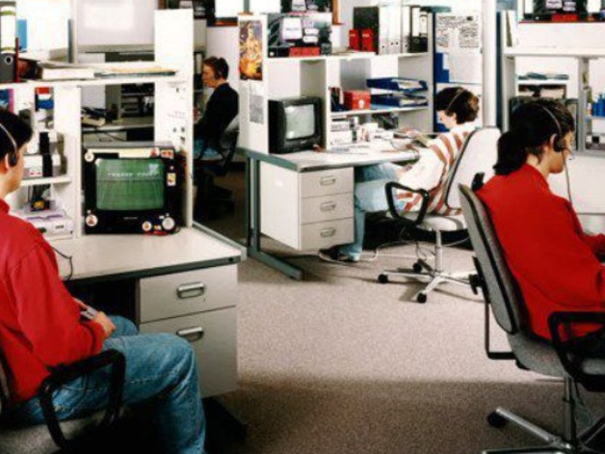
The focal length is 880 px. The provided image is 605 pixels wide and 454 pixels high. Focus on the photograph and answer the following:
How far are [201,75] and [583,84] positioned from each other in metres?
3.83

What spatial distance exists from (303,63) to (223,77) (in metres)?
1.84

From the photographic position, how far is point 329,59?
538 centimetres

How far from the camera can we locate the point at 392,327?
14.0 ft

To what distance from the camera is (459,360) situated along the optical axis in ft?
12.5

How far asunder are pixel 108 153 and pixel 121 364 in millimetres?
1292

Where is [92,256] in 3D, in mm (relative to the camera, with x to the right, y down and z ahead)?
(-712, 102, 2959)

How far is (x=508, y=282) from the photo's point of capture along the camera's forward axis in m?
2.57

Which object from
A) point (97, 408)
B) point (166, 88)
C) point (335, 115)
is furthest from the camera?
point (335, 115)

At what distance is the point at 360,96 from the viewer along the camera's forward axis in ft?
19.0

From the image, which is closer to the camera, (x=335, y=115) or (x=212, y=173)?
(x=335, y=115)

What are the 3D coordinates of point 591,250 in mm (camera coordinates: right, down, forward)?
(855, 68, 2631)

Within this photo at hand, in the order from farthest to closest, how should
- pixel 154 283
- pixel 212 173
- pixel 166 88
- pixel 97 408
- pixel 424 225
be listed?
pixel 212 173 > pixel 424 225 > pixel 166 88 > pixel 154 283 > pixel 97 408

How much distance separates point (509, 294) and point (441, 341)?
152 cm

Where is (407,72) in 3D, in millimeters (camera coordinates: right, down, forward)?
(760, -1112, 6314)

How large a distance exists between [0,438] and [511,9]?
5.02m

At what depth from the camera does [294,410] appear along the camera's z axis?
3.30 m

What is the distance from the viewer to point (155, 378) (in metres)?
2.38

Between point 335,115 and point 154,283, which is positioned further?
point 335,115

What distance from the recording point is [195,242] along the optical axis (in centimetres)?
316

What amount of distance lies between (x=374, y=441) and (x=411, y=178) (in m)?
2.01

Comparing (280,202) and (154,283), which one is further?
(280,202)

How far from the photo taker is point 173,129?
3.52 metres
